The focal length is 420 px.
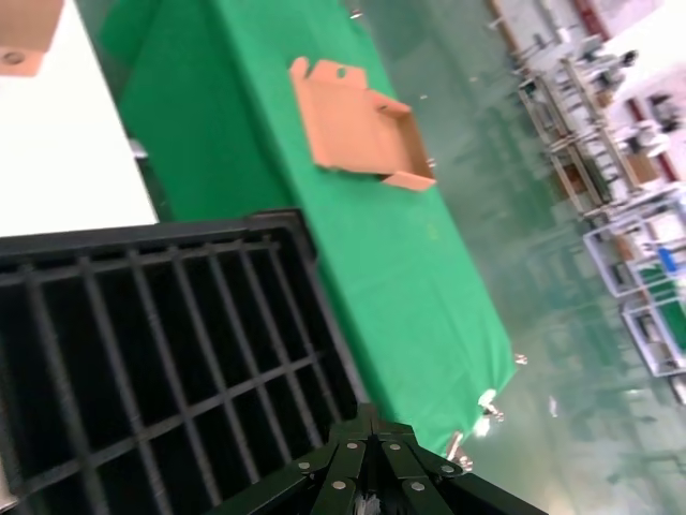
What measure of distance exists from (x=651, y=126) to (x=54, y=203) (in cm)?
734.0

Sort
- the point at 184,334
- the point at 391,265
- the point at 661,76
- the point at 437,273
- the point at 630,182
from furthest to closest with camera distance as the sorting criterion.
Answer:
the point at 661,76 > the point at 630,182 > the point at 437,273 > the point at 391,265 > the point at 184,334

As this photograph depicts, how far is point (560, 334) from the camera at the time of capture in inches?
152.57

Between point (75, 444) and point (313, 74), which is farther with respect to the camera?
point (313, 74)

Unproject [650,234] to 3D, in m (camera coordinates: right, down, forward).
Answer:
(4.235, -0.360, 5.776)

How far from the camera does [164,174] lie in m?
0.946

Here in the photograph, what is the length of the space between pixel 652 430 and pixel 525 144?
3853 millimetres

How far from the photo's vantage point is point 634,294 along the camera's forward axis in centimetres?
599.6

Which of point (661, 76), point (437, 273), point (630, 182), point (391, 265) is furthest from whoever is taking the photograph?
point (661, 76)

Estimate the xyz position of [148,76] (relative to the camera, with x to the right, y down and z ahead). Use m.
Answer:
(-0.446, -0.416, 0.943)

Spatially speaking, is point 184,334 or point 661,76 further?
point 661,76

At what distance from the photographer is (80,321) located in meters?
0.336

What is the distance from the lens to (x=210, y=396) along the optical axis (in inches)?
14.70

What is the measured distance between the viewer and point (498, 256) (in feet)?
11.676

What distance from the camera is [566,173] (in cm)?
600.0

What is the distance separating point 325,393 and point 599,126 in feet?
20.558

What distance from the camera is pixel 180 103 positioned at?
0.907 meters

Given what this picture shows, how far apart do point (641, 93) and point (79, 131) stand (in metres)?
7.830

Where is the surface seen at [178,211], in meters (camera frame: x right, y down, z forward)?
(-0.373, -0.108, 0.937)

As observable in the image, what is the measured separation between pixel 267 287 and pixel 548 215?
5.476m

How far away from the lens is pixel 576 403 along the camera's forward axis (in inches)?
136.83

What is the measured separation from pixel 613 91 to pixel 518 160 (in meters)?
1.868
